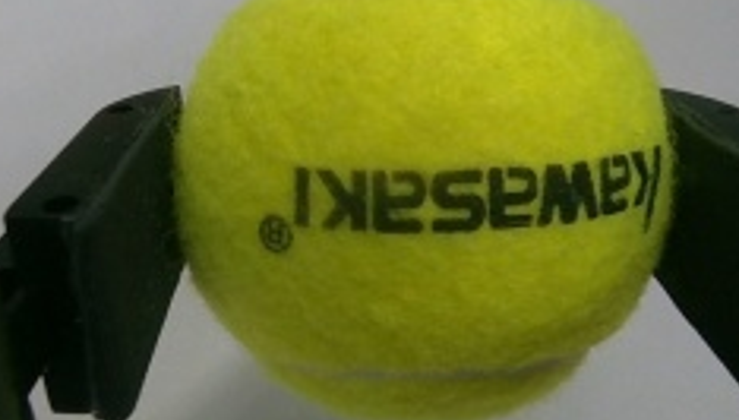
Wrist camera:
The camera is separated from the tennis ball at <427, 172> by 61 mm.
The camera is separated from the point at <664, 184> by 78 mm.
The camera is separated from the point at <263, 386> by 164 mm.
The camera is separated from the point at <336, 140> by 63 mm.
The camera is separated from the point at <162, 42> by 210 mm.
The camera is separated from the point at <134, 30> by 210 mm.
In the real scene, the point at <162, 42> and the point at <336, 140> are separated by 165 mm, point to point.
